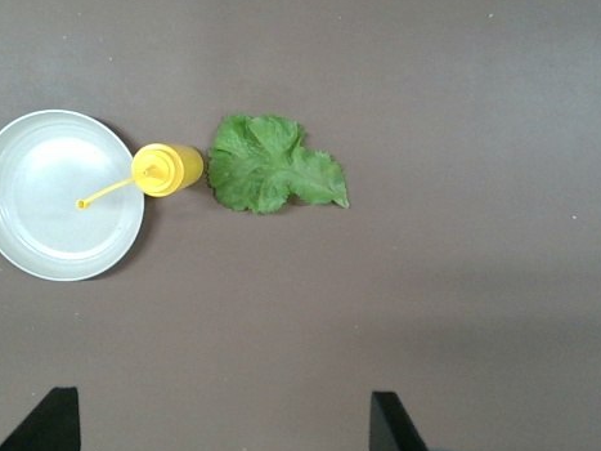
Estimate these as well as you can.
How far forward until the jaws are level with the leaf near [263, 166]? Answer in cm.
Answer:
about 41.8 centimeters
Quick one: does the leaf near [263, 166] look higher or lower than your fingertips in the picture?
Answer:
higher
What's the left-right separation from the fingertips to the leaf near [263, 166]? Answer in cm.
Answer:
right 1.6 centimeters
